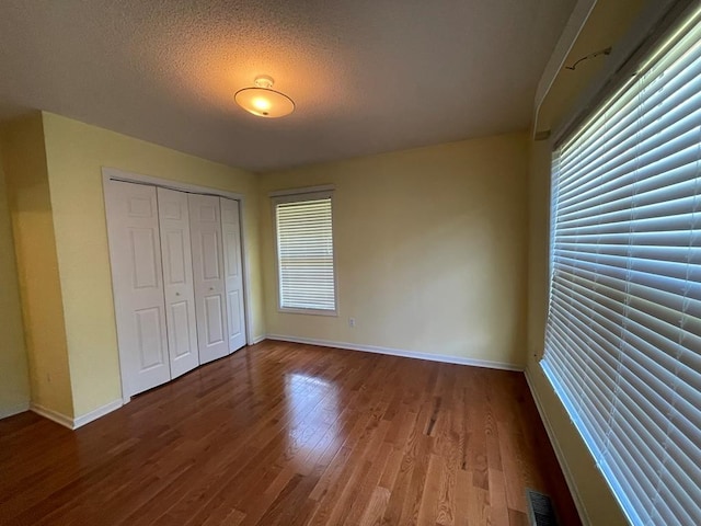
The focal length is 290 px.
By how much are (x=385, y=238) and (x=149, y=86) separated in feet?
8.45

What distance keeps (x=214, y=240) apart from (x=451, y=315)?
9.93 ft

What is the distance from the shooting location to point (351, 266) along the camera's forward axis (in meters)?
3.80

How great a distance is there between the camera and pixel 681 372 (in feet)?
2.52

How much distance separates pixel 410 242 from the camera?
3.45 meters

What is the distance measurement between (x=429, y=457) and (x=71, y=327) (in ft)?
9.55

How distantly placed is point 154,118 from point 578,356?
134 inches

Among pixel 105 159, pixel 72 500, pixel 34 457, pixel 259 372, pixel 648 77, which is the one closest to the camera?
pixel 648 77

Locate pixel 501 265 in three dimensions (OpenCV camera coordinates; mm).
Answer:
(1611, 29, 3090)

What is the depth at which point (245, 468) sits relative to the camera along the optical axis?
1.84 meters

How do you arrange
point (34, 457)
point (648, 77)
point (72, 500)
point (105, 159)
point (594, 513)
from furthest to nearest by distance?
1. point (105, 159)
2. point (34, 457)
3. point (72, 500)
4. point (594, 513)
5. point (648, 77)

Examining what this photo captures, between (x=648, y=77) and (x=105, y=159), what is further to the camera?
(x=105, y=159)

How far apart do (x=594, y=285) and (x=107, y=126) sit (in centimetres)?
366

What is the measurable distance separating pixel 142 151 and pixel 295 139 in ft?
4.91

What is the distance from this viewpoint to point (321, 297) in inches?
161

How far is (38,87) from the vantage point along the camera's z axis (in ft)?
6.13

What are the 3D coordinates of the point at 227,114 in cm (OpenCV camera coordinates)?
(-100, -121, 235)

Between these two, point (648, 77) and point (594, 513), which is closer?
point (648, 77)

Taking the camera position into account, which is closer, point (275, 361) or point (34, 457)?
point (34, 457)

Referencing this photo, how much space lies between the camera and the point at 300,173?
401 centimetres

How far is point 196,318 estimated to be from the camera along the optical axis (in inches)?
134

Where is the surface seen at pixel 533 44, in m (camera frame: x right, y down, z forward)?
(1.04, -1.24, 1.64)

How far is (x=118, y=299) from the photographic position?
2.66 m
